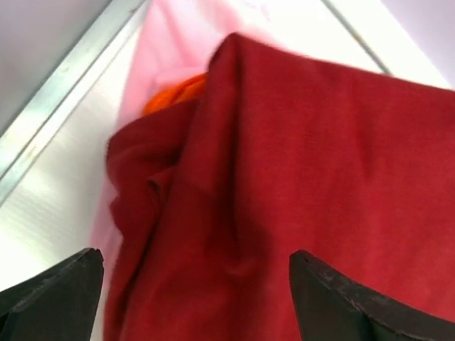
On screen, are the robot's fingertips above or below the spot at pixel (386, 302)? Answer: Above.
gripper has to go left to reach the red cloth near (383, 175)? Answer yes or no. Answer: No.
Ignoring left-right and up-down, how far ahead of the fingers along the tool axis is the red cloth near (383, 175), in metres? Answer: Roughly 0.068 m.
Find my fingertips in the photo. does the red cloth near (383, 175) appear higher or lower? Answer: Higher.
